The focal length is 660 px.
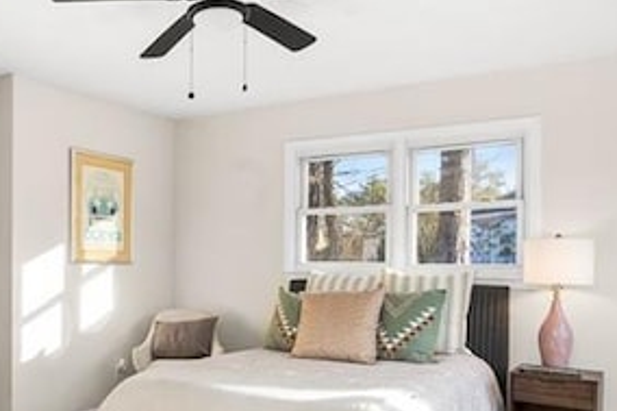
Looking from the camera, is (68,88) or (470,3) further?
(68,88)

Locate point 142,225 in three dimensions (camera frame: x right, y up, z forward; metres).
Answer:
(-1.35, -0.16, 5.16)

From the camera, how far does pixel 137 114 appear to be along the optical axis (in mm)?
5197

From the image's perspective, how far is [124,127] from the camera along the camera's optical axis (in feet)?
16.6

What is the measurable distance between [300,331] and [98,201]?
6.22ft

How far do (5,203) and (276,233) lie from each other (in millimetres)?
1977

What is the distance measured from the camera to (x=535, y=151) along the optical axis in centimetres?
431

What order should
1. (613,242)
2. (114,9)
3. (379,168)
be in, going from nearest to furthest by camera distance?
(114,9) < (613,242) < (379,168)

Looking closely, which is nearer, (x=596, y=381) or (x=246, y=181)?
(x=596, y=381)

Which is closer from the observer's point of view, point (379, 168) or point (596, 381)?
point (596, 381)

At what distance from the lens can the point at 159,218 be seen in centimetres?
535

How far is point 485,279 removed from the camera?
14.2ft

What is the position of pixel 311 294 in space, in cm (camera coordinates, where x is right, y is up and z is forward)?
(0, -55, 401)

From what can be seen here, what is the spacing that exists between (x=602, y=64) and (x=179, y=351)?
3269 mm

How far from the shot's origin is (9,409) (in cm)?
393

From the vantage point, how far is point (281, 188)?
5040mm

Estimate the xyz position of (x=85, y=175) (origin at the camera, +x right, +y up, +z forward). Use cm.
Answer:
(-162, 22, 463)

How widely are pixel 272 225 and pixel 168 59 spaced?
1.60 m

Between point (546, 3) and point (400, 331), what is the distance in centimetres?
179

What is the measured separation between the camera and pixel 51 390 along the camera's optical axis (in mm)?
4237

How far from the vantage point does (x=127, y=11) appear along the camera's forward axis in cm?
323

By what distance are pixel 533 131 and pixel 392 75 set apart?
0.92 meters

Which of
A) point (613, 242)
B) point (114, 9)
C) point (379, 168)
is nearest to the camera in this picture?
point (114, 9)
